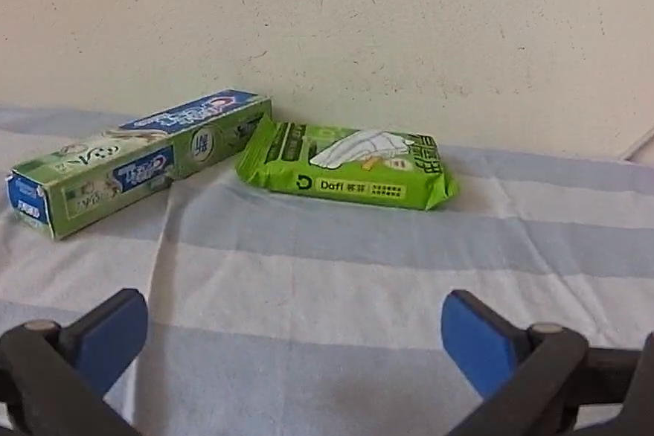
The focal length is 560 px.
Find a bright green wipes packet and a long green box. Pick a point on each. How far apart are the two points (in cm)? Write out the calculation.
Bright green wipes packet: pixel (382, 168), depth: about 32.8 cm
Long green box: pixel (59, 191), depth: about 26.2 cm
Offset in the image plane: about 17.0 cm
Depth offset = 32.8 - 26.2 = 6.6 cm
Total distance = sqrt(offset in the image plane^2 + depth offset^2) = sqrt(17.0^2 + 6.6^2) = 18.2 cm
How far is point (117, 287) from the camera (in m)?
0.241
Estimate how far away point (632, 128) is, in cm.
43.5
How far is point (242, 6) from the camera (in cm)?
39.9
